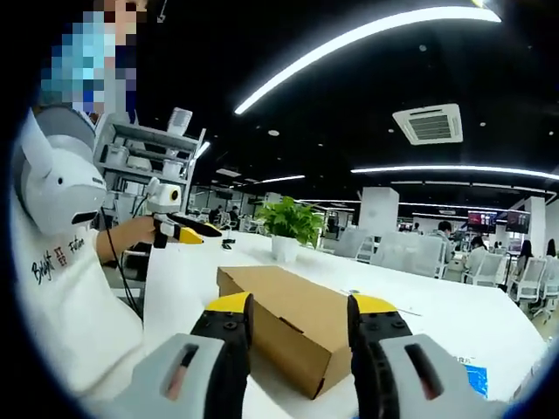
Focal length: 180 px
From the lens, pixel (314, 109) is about 2.49 metres away.
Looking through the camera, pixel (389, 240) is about 1.13 metres away.
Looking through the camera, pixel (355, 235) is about 2.11 metres away.
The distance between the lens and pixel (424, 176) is 3.87 metres.
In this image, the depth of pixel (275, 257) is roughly 0.95 metres.
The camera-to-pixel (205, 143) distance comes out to 3.81 metres.
